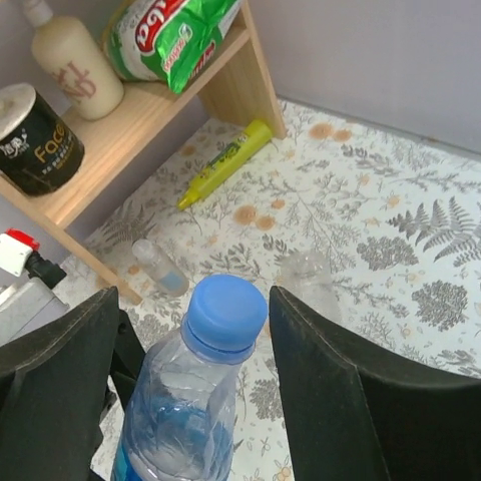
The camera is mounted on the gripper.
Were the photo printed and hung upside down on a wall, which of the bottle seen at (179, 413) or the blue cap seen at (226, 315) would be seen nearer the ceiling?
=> the bottle
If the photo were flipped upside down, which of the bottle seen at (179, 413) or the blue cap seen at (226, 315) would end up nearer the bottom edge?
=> the blue cap
